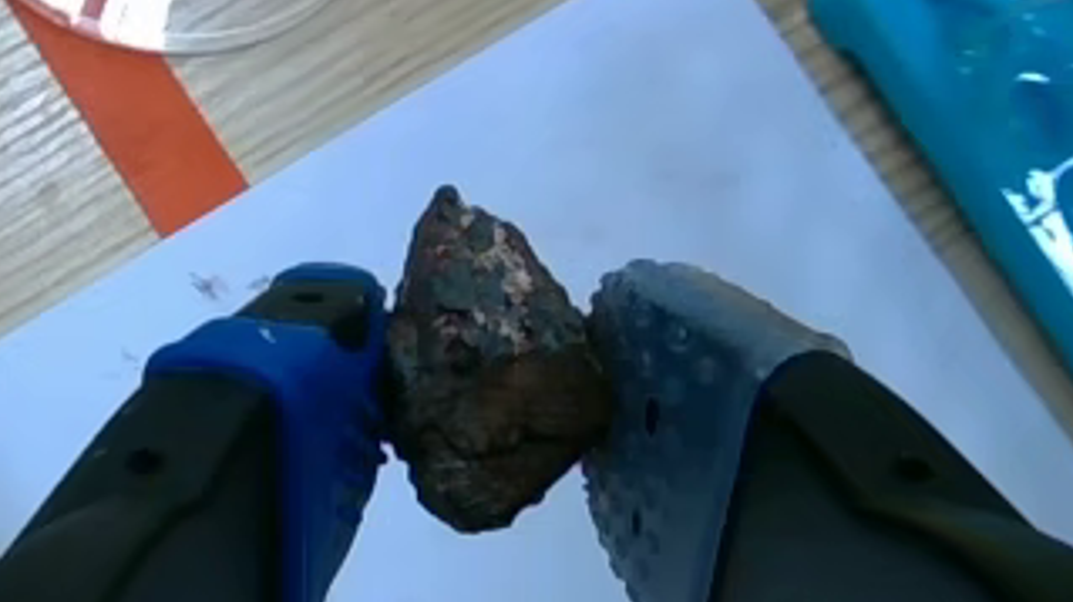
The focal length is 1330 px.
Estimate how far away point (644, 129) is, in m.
0.276
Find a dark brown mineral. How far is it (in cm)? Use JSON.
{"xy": [492, 378], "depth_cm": 13.3}
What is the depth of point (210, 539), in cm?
10.5
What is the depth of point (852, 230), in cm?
28.0
